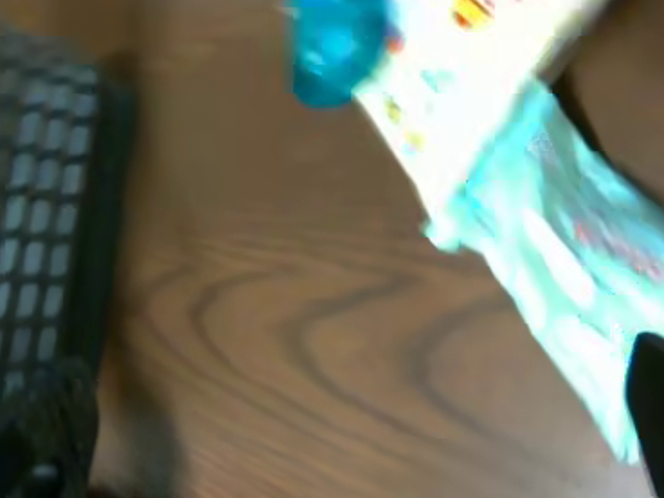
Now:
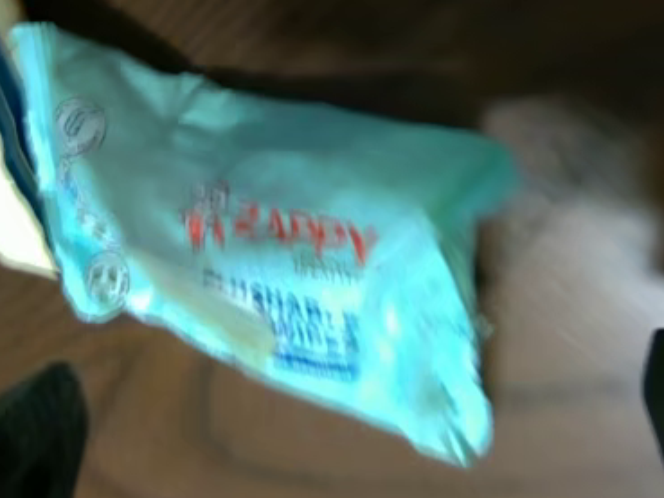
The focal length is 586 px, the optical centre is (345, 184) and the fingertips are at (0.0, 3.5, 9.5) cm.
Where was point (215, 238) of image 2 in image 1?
[586, 238]
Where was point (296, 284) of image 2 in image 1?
[625, 283]
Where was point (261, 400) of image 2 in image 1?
[513, 353]
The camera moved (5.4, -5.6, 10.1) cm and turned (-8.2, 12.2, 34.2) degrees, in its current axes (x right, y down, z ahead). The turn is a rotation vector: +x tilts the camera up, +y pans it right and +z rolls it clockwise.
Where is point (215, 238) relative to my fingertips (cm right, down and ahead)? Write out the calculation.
In image 1: (586, 238)
Lens distortion: small
Without the rotation = (586, 238) rotated by (8.2, -12.2, -34.2) degrees = (424, 55)
Parallax in x = 424 − 215 = 209 px
Pixels from centre = 424 − 345 = 79 px
Depth = (focal length × move right − pixels from centre × move ahead) ÷ parallax = (586 × 5.4 − 79 × 10.1) ÷ 209 = (3164.4 − 797.9) ÷ 209 = 2366.5 ÷ 209 = 11.3 cm
Right of the camera = (x − centre x) × depth ÷ focal length = (215 − 345) × 11.3 ÷ 586 = -2.5 cm
Down from the camera = (y − centre y) × depth ÷ focal length = (238 − 184) × 11.3 ÷ 586 = 1.0 cm
Offset = (right, down, depth) − fingertips = (-2.5, 1.0, 11.3) − (0.0, 3.5, 9.5) = (-2.5, -2.5, 1.8) cm
Between the fingers? no
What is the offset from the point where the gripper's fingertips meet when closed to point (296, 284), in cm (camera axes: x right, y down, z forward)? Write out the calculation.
In image 1: (625, 283)
Lens distortion: small
Without the rotation = (625, 283) rotated by (8.2, -12.2, -34.2) degrees = (474, 72)
Parallax in y = 72 − 284 = -212 px
Pixels from centre = 72 − 184 = -112 px
Depth = (focal length × move down − pixels from centre × move ahead) ÷ parallax = (586 × (-5.6) − (-112) × 10.1) ÷ (-212) = (-3281.6 − (-1131.2)) ÷ (-212) = -2150.4 ÷ (-212) = 10.1 cm
Right of the camera = (x − centre x) × depth ÷ focal length = (296 − 345) × 10.1 ÷ 586 = -0.8 cm
Down from the camera = (y − centre y) × depth ÷ focal length = (284 − 184) × 10.1 ÷ 586 = 1.7 cm
Offset = (right, down, depth) − fingertips = (-0.8, 1.7, 10.1) − (0.0, 3.5, 9.5) = (-0.8, -1.8, 0.6) cm
Between the fingers? maybe
